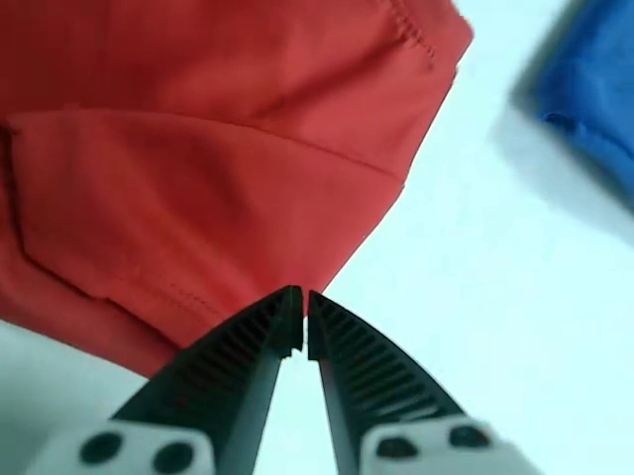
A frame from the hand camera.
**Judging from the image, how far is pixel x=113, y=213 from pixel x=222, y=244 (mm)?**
43

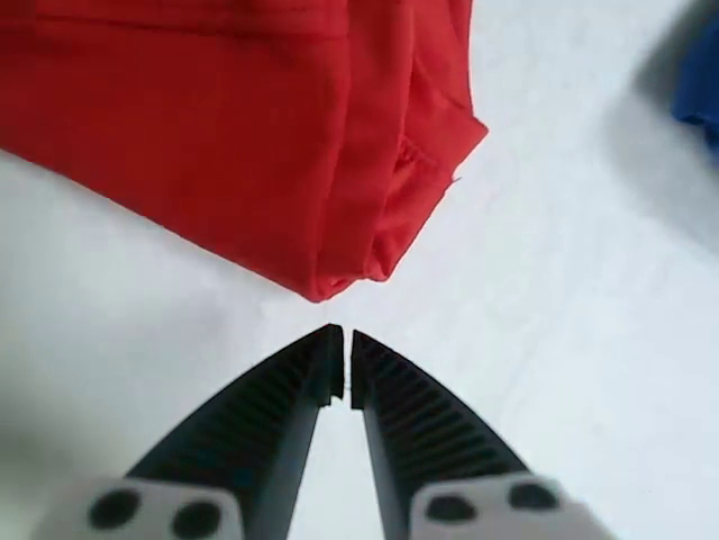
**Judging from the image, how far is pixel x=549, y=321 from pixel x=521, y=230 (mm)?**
36

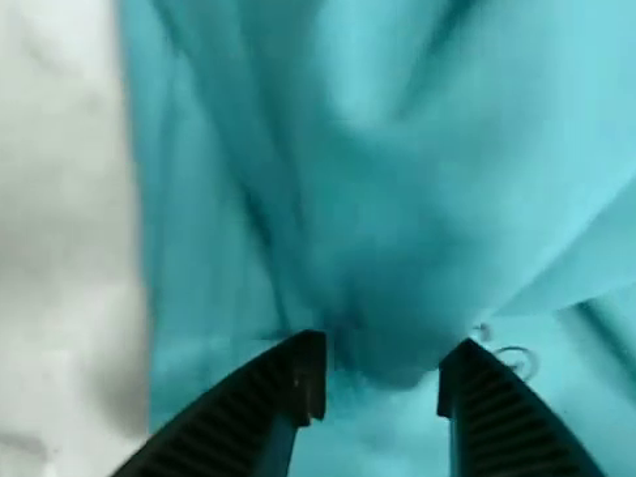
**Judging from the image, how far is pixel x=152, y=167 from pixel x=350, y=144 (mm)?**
40

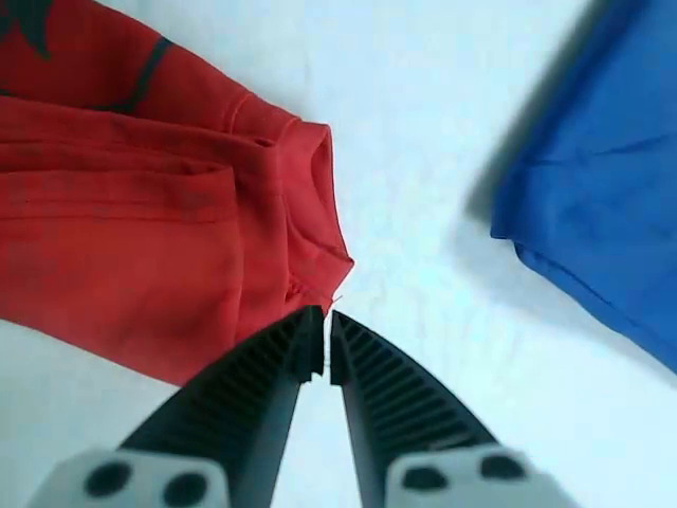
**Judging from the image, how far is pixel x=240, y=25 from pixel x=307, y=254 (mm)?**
91

